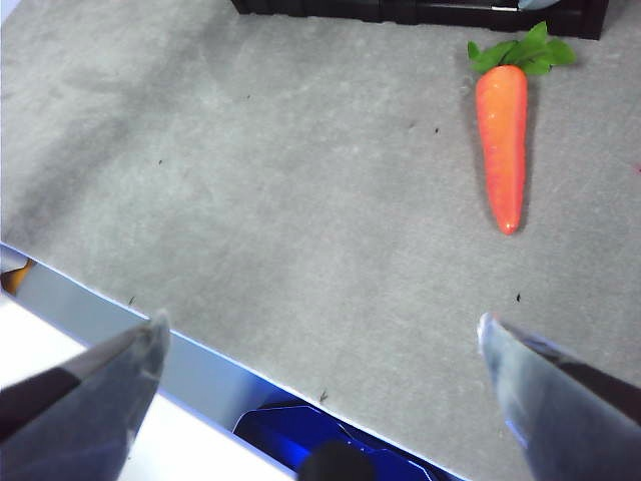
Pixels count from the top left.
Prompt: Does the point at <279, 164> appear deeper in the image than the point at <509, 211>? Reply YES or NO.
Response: YES

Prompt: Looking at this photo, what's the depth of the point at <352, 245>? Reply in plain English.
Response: The point at <352, 245> is at a depth of 38.8 cm.

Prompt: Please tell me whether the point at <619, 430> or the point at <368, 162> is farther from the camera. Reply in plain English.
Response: Out of the point at <619, 430> and the point at <368, 162>, the one further from the camera is the point at <368, 162>.

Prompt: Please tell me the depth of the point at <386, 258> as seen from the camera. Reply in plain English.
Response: The point at <386, 258> lies at roughly 37.4 cm from the camera.

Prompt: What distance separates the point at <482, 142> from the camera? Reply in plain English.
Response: The point at <482, 142> is at a depth of 36.5 cm.

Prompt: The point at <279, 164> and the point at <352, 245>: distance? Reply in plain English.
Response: The distance from the point at <279, 164> to the point at <352, 245> is 11.9 cm.

